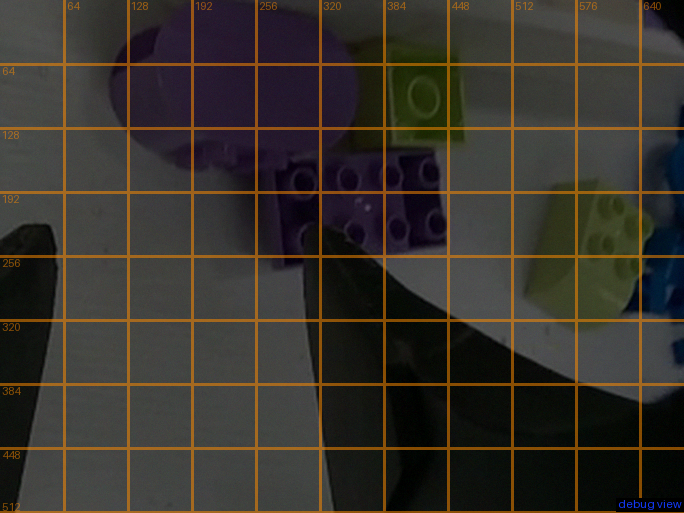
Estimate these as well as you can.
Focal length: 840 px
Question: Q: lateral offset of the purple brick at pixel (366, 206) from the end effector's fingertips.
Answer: Around 1.9 inches to the right.

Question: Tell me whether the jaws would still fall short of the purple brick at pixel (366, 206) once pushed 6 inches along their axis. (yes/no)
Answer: no

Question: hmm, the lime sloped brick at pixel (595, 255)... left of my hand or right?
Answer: Looks like right.

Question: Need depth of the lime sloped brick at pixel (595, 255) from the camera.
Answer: 11.6 inches, roughly.

